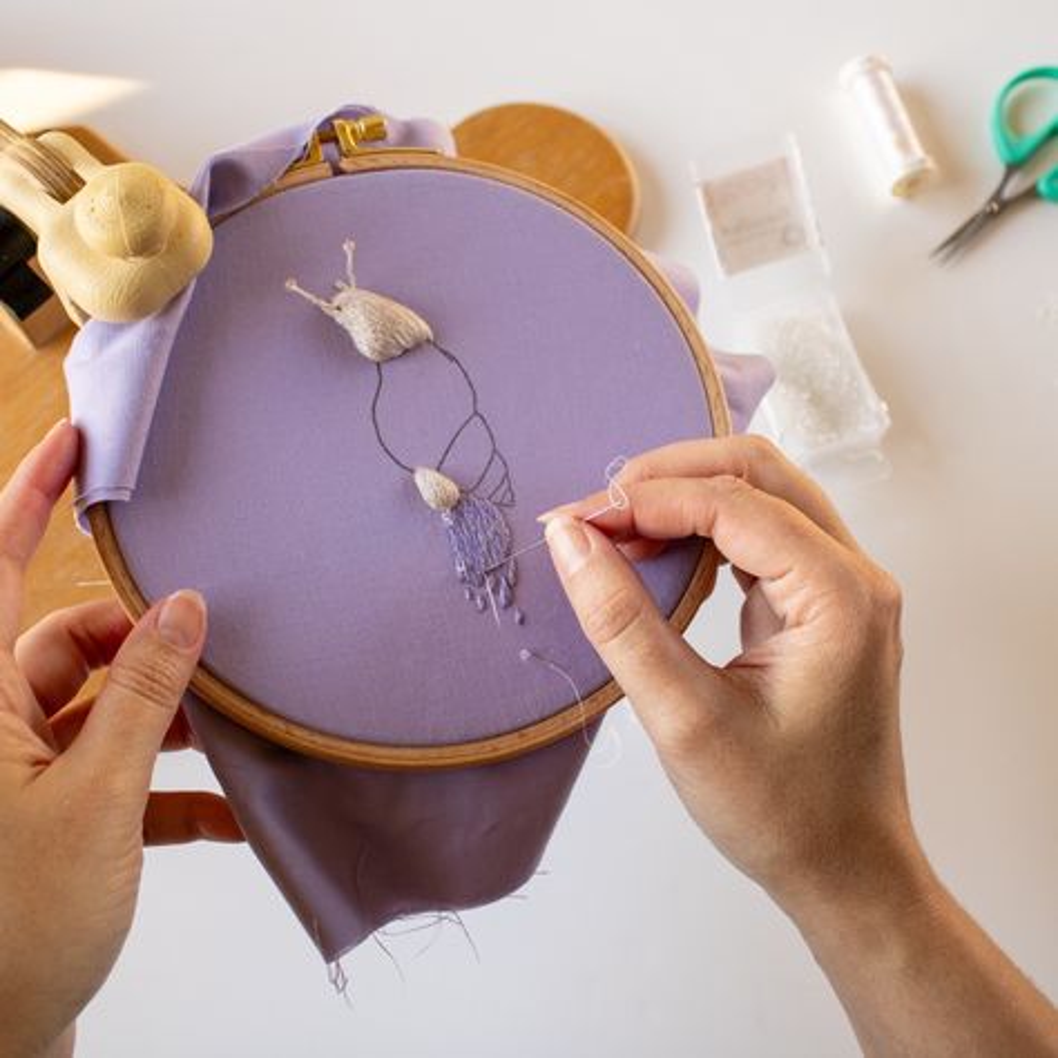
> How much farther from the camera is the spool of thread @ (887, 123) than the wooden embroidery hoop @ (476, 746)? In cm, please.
~20.3 cm.
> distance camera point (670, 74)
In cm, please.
~74.9 cm.
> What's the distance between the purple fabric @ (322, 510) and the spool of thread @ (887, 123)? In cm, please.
~33.8 cm.
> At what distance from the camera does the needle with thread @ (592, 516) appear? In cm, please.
~50.1 cm.
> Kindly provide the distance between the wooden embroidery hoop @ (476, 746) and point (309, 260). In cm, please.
~16.2 cm.
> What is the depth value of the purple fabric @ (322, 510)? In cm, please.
~51.4 cm.
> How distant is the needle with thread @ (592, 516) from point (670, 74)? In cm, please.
~32.0 cm.
